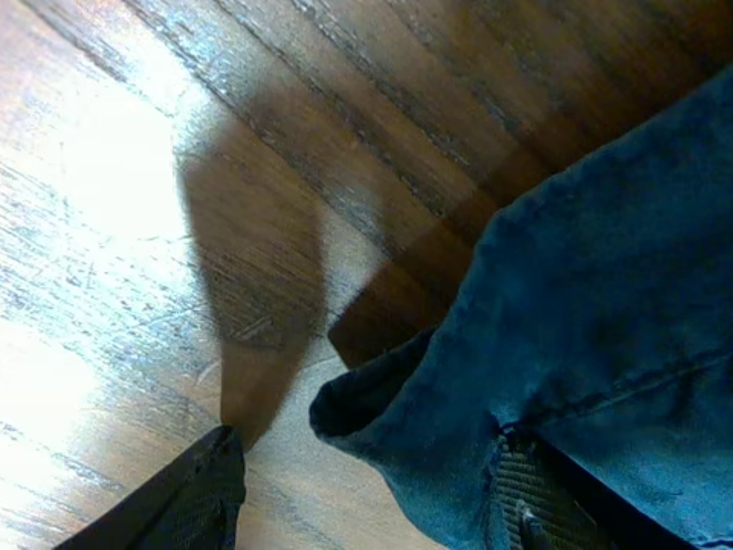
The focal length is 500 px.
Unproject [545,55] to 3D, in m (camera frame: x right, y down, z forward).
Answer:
(0.022, -0.027, 0.061)

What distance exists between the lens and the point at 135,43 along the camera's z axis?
60 millimetres

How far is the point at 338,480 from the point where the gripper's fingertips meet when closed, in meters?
0.013

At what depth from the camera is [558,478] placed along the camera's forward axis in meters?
0.070

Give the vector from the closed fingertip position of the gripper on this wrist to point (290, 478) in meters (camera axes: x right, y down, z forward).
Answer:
(-0.016, 0.008, 0.008)

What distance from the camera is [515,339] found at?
7.8 centimetres

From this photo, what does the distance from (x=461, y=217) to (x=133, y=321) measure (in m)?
0.055

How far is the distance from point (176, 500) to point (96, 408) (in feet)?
0.120

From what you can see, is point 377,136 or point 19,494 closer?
point 377,136

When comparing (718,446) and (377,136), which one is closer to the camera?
(377,136)

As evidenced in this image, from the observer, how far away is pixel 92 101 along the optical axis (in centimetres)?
6.4

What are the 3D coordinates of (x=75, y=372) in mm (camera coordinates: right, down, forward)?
(-51, 17, 87)

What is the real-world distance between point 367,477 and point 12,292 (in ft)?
0.239

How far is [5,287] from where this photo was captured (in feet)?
0.257

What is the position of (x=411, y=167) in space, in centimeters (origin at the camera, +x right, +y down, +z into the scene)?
(0.6, -1.5, 6.9)

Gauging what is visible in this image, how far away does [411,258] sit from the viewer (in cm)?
7.6

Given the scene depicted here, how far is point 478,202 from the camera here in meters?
0.071

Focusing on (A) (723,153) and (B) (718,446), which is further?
(B) (718,446)

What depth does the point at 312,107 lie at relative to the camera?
0.211 feet

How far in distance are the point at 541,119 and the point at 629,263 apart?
0.025m

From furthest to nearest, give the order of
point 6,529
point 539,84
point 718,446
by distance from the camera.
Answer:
1. point 6,529
2. point 718,446
3. point 539,84

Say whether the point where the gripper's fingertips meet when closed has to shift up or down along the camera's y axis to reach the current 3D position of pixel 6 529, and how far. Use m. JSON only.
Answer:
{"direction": "down", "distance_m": 0.024}

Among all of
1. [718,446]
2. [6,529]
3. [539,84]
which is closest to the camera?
[539,84]

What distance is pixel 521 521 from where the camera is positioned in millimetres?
83

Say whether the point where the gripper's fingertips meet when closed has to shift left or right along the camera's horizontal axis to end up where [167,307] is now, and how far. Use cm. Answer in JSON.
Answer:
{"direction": "left", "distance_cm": 3.2}

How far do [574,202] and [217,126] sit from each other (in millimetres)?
49

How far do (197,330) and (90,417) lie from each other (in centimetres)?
3.1
